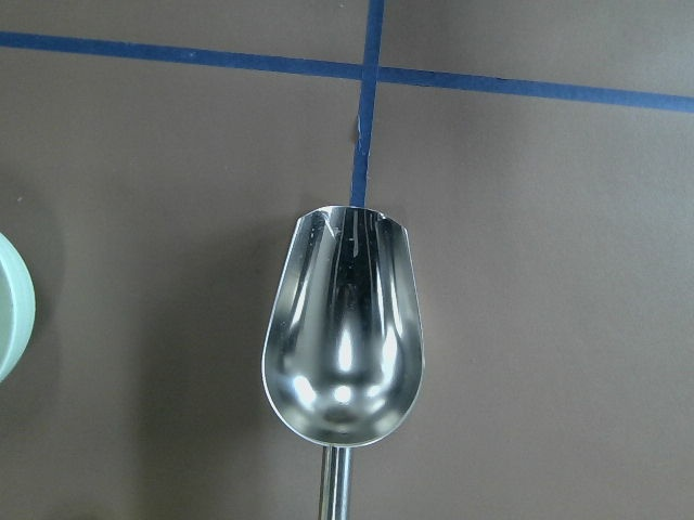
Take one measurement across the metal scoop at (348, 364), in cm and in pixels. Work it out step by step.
Physical size ≈ 9.9 cm
Edges: (263, 352), (421, 375)
Apparent size = √((421 - 263)² + (375 - 352)²) = 160 px
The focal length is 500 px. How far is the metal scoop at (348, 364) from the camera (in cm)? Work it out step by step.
Distance = focal length · physical size / apparent size = 500 · 9.9 / 160 = 30.9 cm
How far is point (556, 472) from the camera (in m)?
0.348
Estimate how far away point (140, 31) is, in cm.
33.2
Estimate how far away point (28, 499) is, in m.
0.343
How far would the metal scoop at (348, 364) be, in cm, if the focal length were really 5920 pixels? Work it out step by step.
Distance = focal length · physical size / apparent size = 5920 · 9.9 / 160 = 366.3 cm
